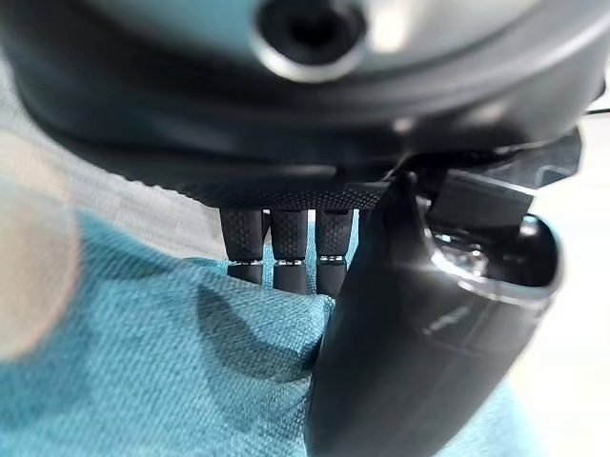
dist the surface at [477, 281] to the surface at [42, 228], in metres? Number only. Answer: 0.119
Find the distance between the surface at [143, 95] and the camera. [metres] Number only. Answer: 0.050
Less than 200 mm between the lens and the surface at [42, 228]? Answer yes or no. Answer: Yes.
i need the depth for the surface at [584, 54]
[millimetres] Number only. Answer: 45
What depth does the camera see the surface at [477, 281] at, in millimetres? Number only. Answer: 53
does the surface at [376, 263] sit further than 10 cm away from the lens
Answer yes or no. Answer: No.
